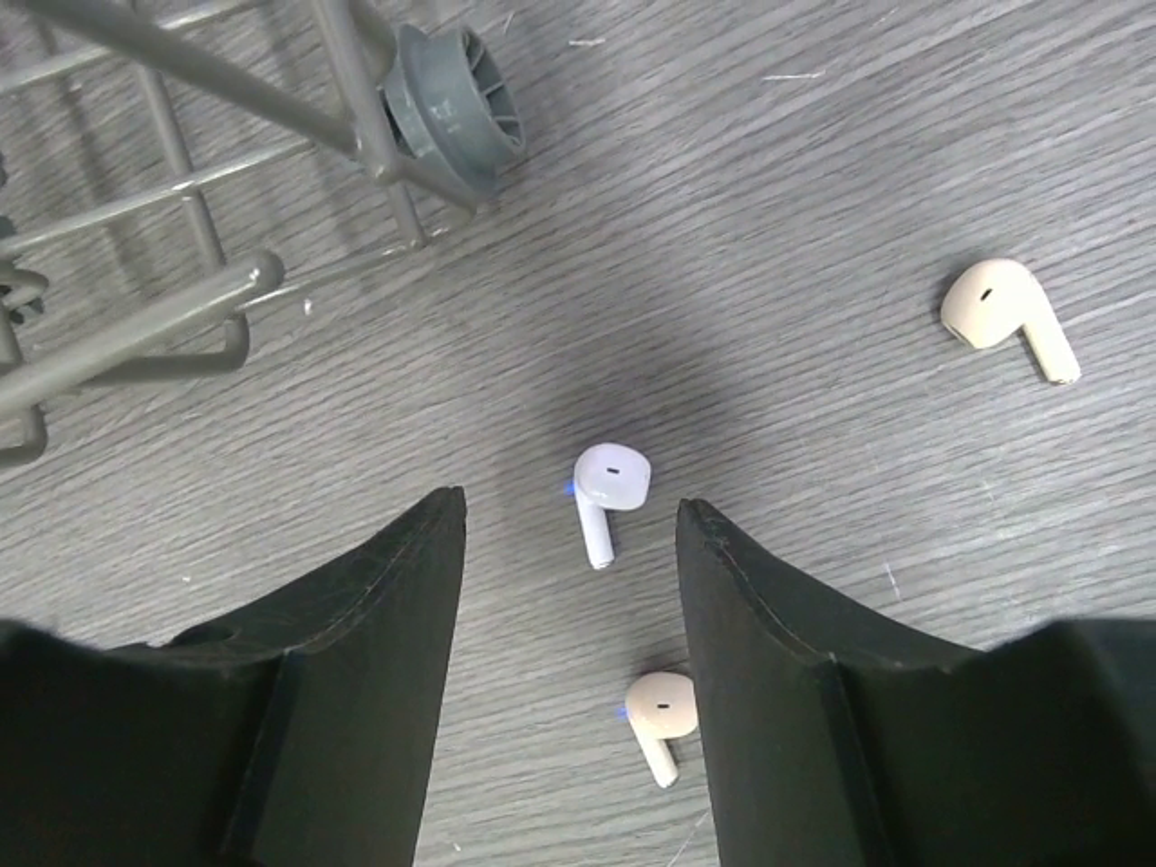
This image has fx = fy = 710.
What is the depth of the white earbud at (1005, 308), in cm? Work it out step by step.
True span ≈ 2.5 cm
Endpoints: (952, 285), (1064, 335)
Span in the image = √((1064 - 952)² + (335 - 285)²) = 123 px
Distance = focal length · true span / span in the image = 710 · 2.5 / 123 = 14.4 cm
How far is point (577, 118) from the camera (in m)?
0.163
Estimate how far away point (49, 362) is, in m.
0.084
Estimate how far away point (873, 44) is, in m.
0.147
